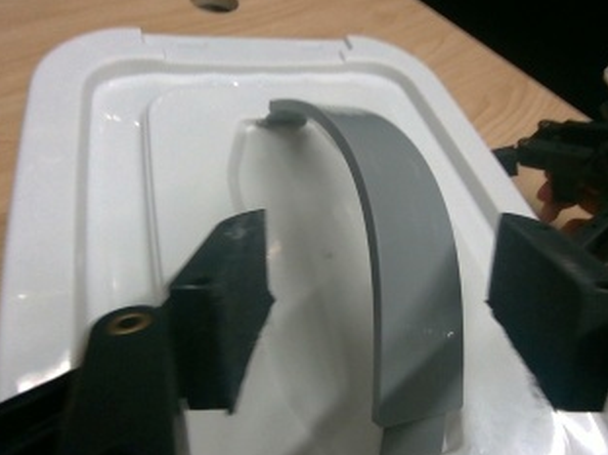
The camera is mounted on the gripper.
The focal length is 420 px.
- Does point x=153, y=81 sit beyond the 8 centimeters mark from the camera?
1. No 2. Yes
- 2.
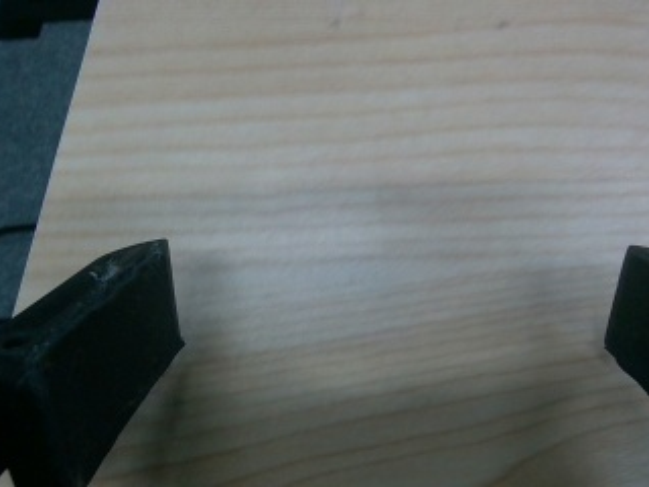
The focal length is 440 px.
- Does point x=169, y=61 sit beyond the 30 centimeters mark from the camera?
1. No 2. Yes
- 1.
